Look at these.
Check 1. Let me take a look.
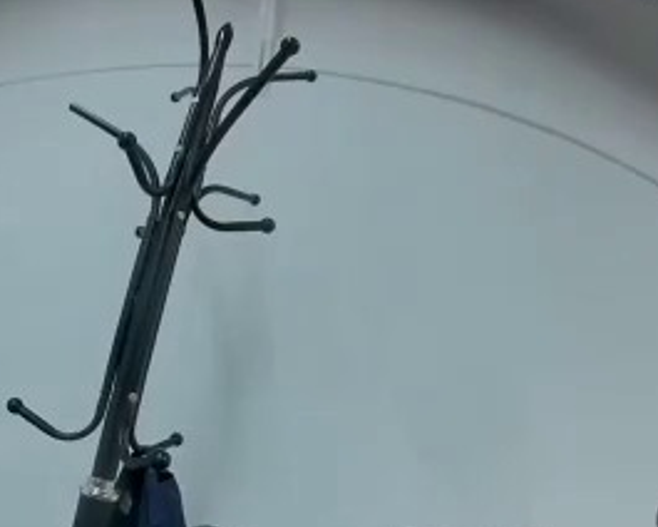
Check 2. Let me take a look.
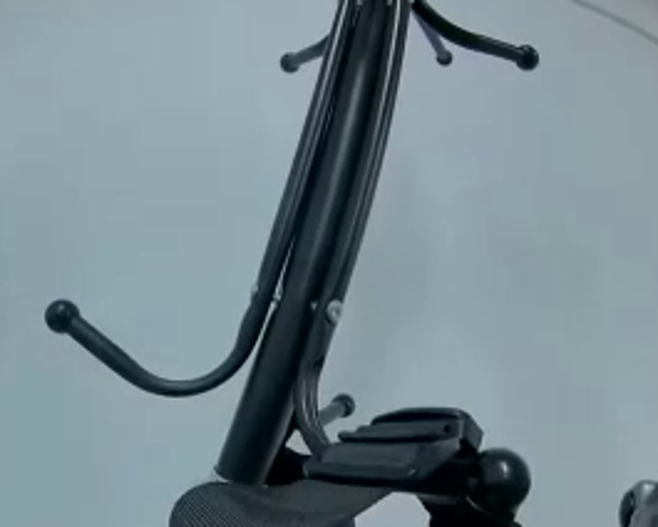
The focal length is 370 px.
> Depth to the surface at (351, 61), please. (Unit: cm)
27.3 centimetres
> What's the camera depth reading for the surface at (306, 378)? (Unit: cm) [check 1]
86.1 centimetres
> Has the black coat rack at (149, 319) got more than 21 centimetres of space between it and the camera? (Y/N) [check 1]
Y
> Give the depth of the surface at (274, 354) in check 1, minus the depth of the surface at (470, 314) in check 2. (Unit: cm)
19.3 centimetres
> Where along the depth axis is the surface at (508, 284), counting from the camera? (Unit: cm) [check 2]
70.3 centimetres
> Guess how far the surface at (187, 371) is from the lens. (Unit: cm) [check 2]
61.7 centimetres
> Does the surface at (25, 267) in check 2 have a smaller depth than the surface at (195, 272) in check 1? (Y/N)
Y
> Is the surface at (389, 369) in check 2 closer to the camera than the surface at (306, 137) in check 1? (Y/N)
Y
